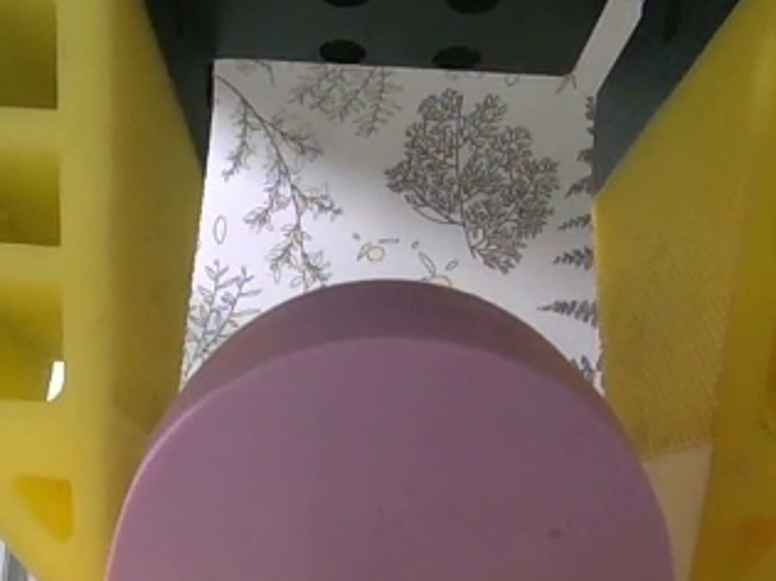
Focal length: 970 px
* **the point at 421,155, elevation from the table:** 0.0 cm
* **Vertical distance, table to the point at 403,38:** 19.8 cm
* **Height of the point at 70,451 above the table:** 22.6 cm
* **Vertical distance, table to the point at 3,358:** 22.5 cm
